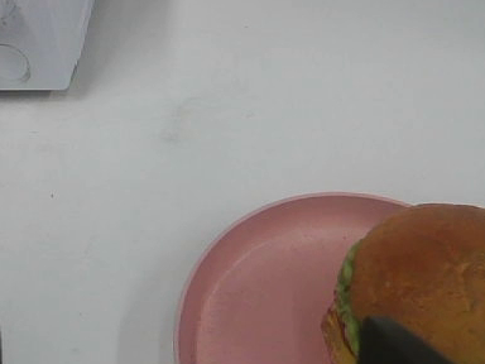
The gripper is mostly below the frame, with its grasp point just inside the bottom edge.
Along the tool axis, the pink plate seen at [263, 348] sits beyond the tool tip by 215 mm.
Ignoring sideways offset, the burger seen at [459, 283] is ahead of the fingertips along the tool axis by 145 mm.
To line up with the pink plate seen at [263, 348], the gripper must shift right.
In this image, the burger seen at [459, 283] sits on the gripper's right.
